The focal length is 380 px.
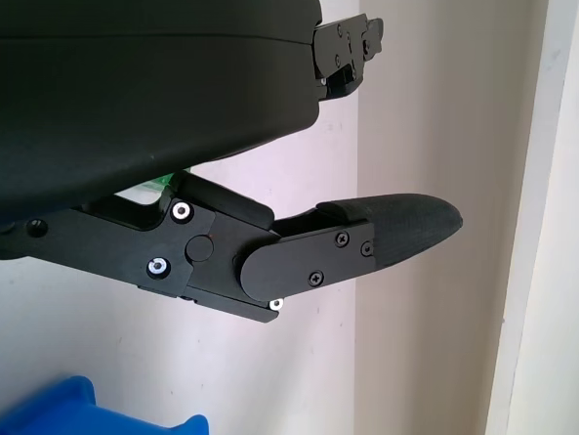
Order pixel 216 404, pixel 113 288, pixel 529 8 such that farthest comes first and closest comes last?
pixel 529 8 > pixel 216 404 > pixel 113 288

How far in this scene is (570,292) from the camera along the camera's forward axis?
1.824ft

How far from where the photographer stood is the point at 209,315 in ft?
0.898

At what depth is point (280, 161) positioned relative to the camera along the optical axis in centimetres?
35.0

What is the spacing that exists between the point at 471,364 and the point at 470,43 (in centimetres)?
43.0

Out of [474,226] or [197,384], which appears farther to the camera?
[474,226]

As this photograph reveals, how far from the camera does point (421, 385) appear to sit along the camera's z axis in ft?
1.907

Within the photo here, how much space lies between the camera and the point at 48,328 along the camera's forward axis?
0.560 ft

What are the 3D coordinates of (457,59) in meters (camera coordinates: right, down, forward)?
(0.212, -0.200, 0.477)

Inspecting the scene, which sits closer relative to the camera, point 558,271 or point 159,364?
point 159,364

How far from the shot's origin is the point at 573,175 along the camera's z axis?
511 millimetres

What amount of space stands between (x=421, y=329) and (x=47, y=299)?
0.512 m

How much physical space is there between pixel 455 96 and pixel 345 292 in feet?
0.985

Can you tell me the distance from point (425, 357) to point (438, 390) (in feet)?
0.177

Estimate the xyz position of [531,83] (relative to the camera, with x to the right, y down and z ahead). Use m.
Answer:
(0.287, -0.159, 0.448)

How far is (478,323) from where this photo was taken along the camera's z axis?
52.7cm

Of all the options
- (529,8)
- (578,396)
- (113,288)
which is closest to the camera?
(113,288)

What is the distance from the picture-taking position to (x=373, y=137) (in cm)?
53.9

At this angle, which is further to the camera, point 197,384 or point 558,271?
point 558,271

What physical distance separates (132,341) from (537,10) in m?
0.529

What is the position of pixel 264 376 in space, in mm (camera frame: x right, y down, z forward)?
(-23, 147, 356)

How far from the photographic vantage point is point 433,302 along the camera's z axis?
0.548m

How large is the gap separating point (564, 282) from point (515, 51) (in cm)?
33.6
